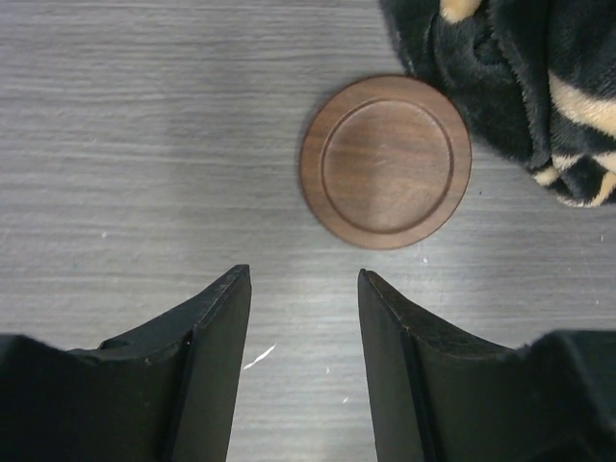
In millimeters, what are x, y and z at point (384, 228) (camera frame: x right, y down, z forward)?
(41, -2, 203)

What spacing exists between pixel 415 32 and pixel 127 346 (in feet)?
0.587

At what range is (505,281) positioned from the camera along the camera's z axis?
22.0cm

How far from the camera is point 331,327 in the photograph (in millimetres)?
222

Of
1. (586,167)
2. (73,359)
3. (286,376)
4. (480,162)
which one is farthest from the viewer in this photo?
(286,376)

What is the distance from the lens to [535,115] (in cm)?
16.6

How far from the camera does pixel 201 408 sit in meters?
0.082

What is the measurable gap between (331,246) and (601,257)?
0.160 m

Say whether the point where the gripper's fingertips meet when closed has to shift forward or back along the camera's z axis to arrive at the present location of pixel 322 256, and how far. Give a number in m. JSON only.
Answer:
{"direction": "forward", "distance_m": 0.062}

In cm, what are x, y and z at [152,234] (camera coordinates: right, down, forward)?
(-8.4, 0.1, 20.3)

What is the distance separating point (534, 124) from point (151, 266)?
0.670 feet

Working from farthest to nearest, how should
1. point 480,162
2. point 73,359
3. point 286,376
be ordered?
point 286,376 > point 480,162 > point 73,359

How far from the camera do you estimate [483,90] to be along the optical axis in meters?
0.169

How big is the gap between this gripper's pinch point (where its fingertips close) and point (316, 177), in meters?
0.063

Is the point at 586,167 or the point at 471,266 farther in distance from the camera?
the point at 471,266

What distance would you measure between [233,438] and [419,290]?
14.9 centimetres

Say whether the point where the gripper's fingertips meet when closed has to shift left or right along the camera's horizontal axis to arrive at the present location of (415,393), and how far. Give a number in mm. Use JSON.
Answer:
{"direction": "right", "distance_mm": 23}

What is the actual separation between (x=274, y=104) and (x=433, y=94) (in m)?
0.079

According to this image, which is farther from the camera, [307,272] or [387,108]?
[307,272]

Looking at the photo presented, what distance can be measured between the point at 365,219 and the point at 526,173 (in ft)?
0.305

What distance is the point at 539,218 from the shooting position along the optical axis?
21.2cm

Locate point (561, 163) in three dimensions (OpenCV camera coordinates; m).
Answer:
(0.121, -0.033, 0.178)

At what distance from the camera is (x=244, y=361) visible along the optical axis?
224mm

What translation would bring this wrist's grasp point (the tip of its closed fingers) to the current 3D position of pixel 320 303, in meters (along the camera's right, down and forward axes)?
(0.010, 0.024, 0.068)

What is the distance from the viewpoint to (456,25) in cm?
16.8

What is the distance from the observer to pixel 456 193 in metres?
0.199

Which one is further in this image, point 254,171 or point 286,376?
point 286,376
